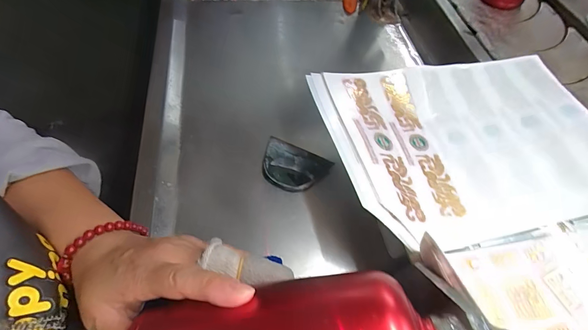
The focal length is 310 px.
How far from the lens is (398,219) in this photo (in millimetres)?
262

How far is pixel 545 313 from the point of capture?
25.5cm

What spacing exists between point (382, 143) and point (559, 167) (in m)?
0.20

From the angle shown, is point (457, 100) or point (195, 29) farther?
point (195, 29)

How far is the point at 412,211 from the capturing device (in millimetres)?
276

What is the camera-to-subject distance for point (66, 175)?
1.005 feet

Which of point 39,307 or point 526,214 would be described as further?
point 526,214

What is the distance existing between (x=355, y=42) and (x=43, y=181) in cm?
54.1

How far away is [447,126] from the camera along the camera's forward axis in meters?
0.35

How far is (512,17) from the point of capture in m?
0.57

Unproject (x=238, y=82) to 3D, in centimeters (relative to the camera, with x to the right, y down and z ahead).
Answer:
(-11.6, -17.2, 64.9)

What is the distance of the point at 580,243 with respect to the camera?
0.29 meters

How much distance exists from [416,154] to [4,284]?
0.35 metres

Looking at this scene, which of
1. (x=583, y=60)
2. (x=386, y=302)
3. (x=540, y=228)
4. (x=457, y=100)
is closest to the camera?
(x=386, y=302)

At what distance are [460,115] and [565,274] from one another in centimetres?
18.4

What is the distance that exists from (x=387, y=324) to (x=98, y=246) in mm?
217

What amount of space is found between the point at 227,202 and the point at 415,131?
225 millimetres

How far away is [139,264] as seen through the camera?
20.6 cm

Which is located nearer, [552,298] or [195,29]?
[552,298]

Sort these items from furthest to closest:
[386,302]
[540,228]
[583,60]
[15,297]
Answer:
[583,60] > [540,228] > [15,297] > [386,302]

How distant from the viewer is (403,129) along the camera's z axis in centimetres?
34.4

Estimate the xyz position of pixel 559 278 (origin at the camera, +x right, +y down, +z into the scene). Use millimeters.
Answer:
(231, 99, 270)

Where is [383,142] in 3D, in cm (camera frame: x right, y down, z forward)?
(9.1, -2.3, 31.4)
